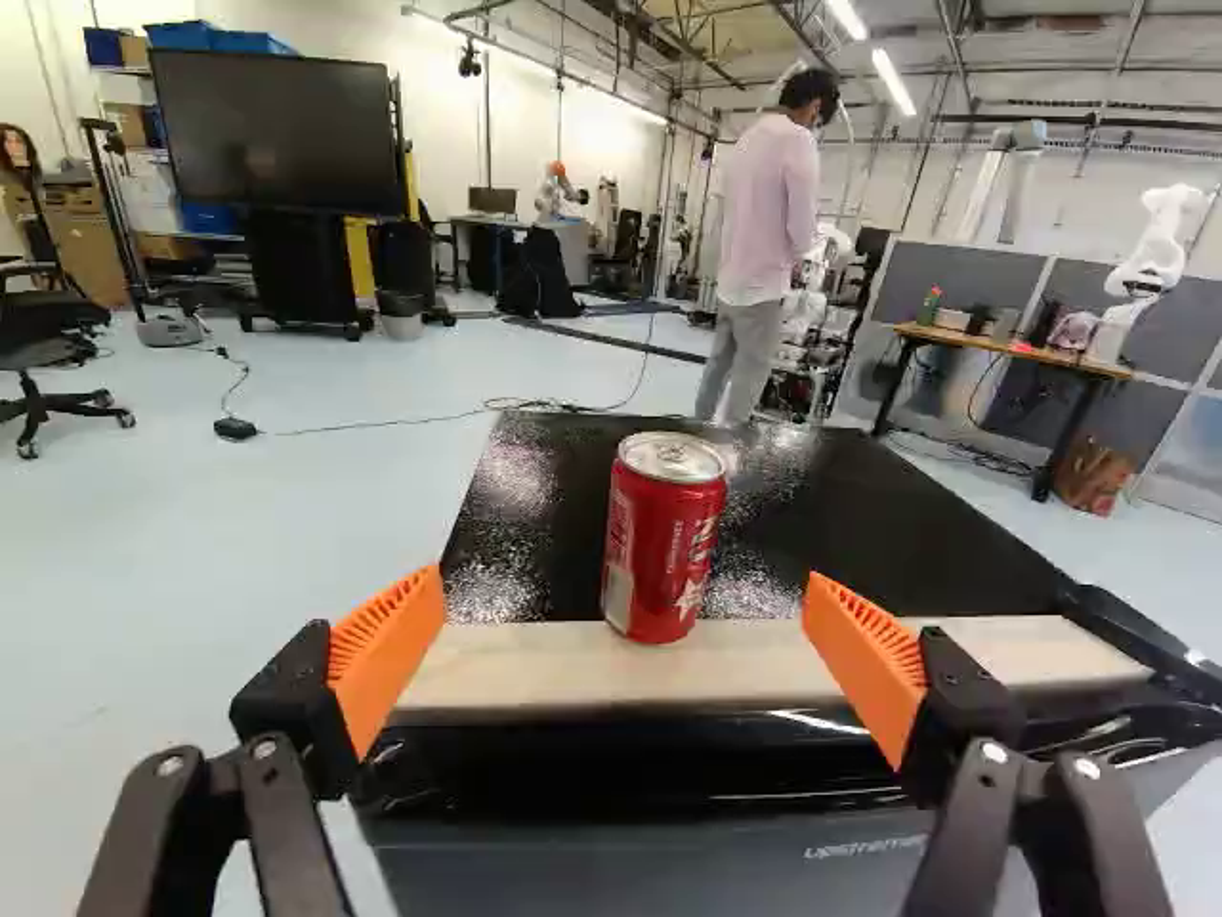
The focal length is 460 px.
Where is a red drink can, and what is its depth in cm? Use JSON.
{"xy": [661, 543], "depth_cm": 23.0}
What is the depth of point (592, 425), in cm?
55.7
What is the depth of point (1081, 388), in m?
2.564
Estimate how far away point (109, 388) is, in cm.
244.9
